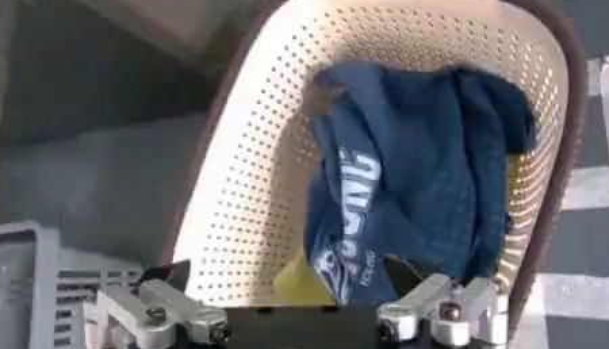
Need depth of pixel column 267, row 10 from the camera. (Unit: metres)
Approximately 0.486m

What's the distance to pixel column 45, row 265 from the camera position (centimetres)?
Approximately 54.8cm

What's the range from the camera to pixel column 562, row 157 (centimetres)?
Approximately 34.5cm

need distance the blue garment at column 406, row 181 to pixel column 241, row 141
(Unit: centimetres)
Approximately 19.4cm

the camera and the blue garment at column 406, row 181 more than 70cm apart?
No

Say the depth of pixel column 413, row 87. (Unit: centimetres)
Approximately 49.7cm

